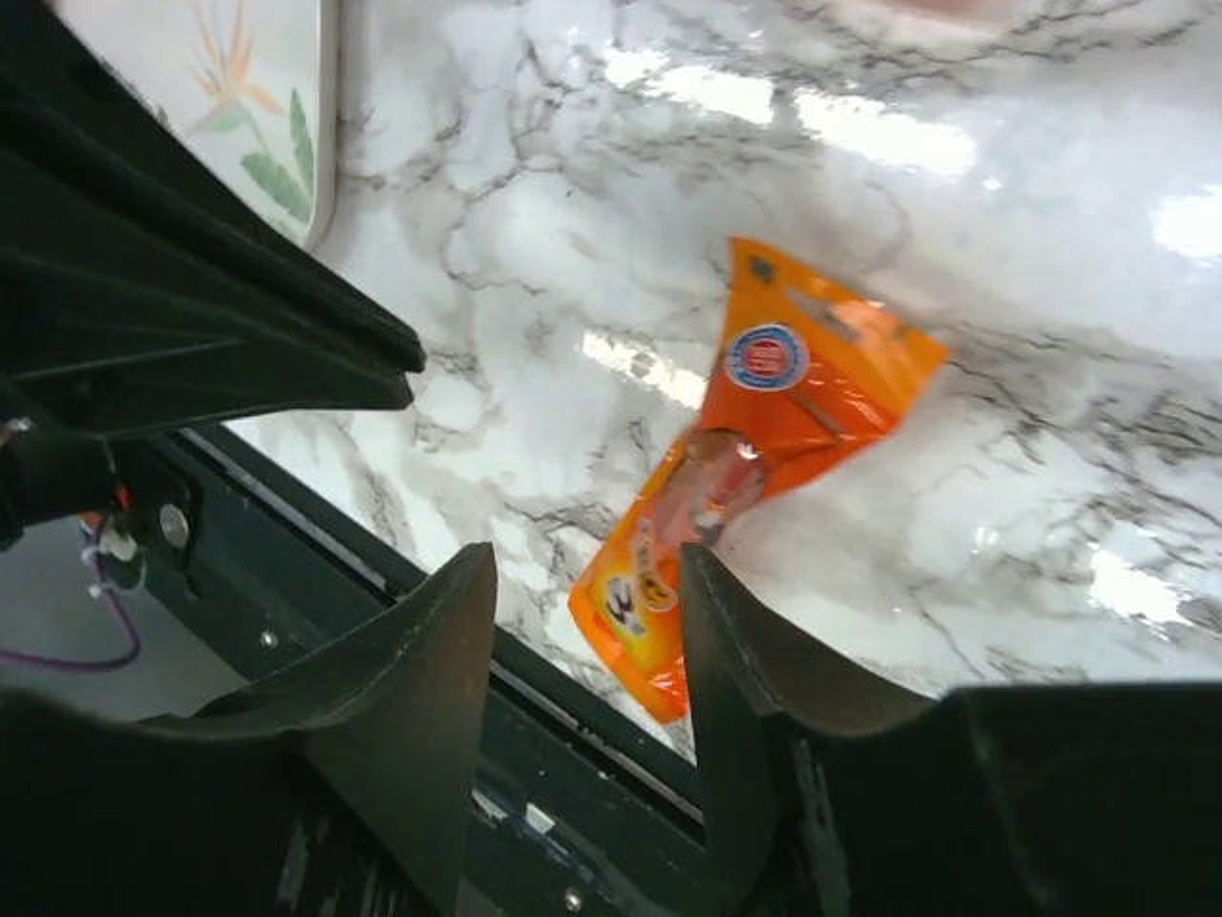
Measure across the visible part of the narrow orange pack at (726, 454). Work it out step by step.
Real size ≈ 15.9 cm
Edge pixels: (591, 643), (846, 289)
Size in the image = sqrt((846 - 591)^2 + (643 - 289)^2) = 436 px
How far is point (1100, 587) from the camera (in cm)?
23.0
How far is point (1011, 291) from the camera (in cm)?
22.5
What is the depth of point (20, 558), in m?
0.63
